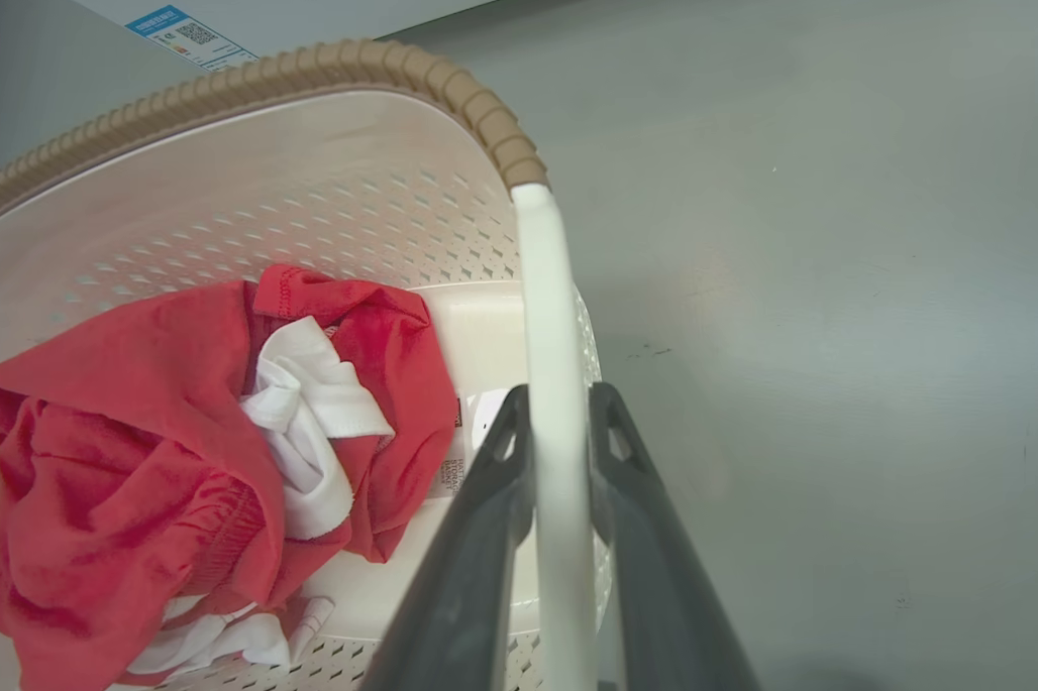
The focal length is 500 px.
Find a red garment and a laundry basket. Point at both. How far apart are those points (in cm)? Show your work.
Red garment: pixel (135, 522), depth ≈ 16.9 cm
Laundry basket: pixel (333, 158), depth ≈ 18.7 cm
Offset in the image plane ≈ 14.8 cm
Depth offset = 18.7 − 16.9 = 1.8 cm
Total distance = √(offset in the image plane² + depth offset²) = √(14.8² + 1.8²) = 14.9 cm
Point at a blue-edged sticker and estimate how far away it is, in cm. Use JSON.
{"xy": [167, 25], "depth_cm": 42.8}
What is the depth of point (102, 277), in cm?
22.4
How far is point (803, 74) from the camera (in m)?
0.371
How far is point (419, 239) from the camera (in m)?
0.226
